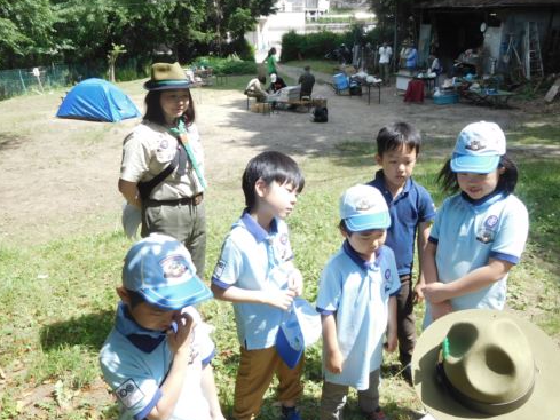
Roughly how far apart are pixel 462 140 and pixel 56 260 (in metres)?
5.05

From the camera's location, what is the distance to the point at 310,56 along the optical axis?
137ft

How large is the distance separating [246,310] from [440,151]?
9810 mm

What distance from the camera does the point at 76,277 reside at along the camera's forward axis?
5.44 m

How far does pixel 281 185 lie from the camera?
256 centimetres

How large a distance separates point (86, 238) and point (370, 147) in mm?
8119

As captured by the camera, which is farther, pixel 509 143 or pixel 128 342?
pixel 509 143

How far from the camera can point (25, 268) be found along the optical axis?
5.78 m

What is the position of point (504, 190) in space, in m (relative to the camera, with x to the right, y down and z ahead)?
(1.19, -0.10, 2.64)

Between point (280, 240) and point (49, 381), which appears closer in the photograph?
point (280, 240)

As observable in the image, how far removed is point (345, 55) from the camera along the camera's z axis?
3571 centimetres

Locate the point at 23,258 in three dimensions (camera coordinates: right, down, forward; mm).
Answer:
(-3196, 601, 6203)

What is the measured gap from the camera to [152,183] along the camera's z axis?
3.50 meters

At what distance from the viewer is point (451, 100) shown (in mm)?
18574

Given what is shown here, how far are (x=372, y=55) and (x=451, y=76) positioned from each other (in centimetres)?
858

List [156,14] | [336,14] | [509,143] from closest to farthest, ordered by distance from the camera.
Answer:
[509,143] < [156,14] < [336,14]

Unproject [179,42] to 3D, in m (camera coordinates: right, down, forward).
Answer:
(-7.62, -12.62, 38.05)

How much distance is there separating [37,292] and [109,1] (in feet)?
108

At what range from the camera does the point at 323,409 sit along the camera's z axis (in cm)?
283

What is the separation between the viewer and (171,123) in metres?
3.48

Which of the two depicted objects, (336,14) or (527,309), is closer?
(527,309)

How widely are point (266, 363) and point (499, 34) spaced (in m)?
21.8

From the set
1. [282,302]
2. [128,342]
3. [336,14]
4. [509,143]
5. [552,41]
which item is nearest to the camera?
[128,342]
